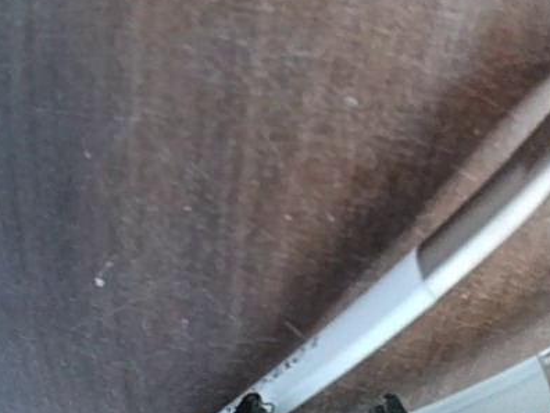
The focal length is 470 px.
Does the spot at pixel (78, 412) or the spot at pixel (127, 184) sit farther from the camera?
Answer:
I'd go with the spot at pixel (78, 412).
Does the spot at pixel (220, 337) or the spot at pixel (403, 309) sit farther from the camera?
Answer:
I'd go with the spot at pixel (220, 337).
Report the point-to-point distance between the spot at pixel (403, 309) and the spot at pixel (502, 174).
Answer:
approx 1.5 inches
depth of the spot at pixel (472, 241)
Answer:
The spot at pixel (472, 241) sits about 3.8 inches away.
What is the depth value of the spot at pixel (324, 75)?
Answer:
About 3.7 inches from the camera.
The spot at pixel (472, 241) to the spot at pixel (220, 337), how far?
Answer:
Around 2.8 inches.
